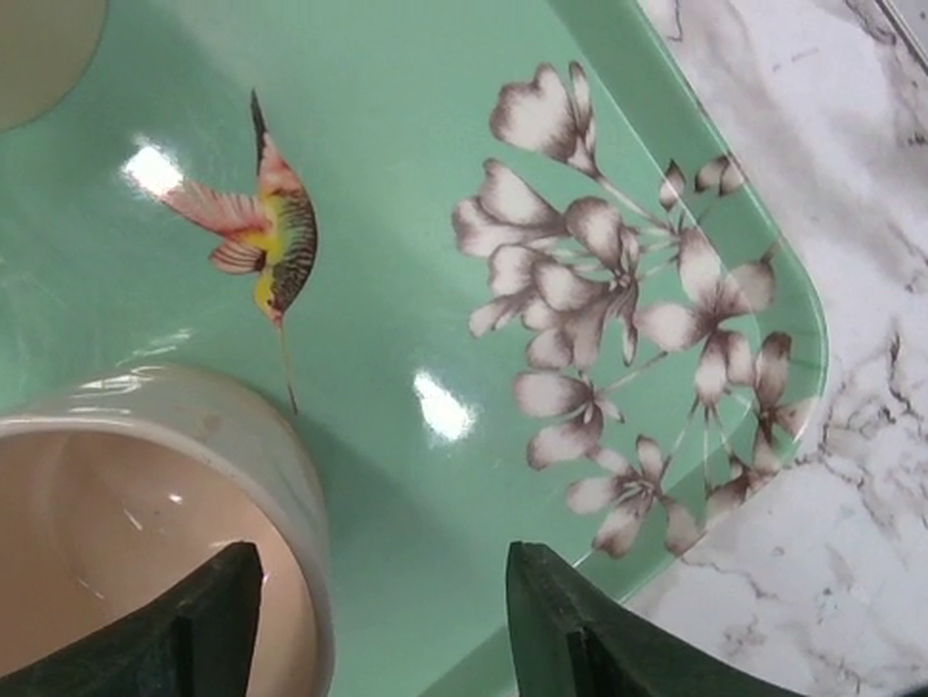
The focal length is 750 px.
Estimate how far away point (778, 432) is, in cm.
22.7
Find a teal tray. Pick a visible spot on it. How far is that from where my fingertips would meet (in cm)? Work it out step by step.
Where the fingertips would meet: pixel (383, 554), depth ≈ 14.9 cm
Teal tray: pixel (556, 338), depth ≈ 22.2 cm
Forward = object depth − fingertip depth = 22.2 − 14.9 = 7.3 cm
Right of the fingertips ≈ 4.8 cm
Down from the fingertips ≈ -5.4 cm
Distance = √(forward² + right² + down²) = √(7.3² + 4.8² + (-5.4)²) = 10.3 cm
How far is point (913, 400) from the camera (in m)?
0.247
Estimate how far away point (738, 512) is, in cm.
24.9
